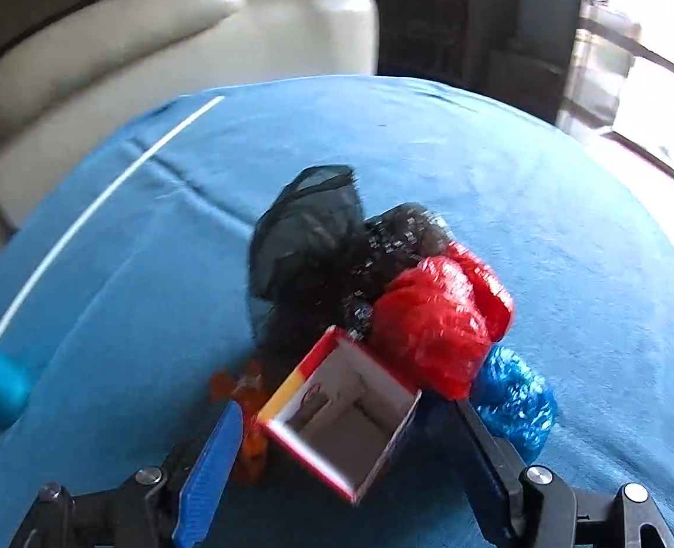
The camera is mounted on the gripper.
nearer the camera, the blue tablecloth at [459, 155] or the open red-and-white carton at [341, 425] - the open red-and-white carton
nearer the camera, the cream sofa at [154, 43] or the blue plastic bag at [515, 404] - the blue plastic bag
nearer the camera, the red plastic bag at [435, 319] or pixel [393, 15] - the red plastic bag at [435, 319]
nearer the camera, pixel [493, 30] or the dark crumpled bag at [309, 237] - the dark crumpled bag at [309, 237]
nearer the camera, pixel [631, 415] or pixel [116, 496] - pixel [116, 496]
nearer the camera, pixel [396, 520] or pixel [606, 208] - pixel [396, 520]
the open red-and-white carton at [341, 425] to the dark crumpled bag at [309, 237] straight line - 0.091 m
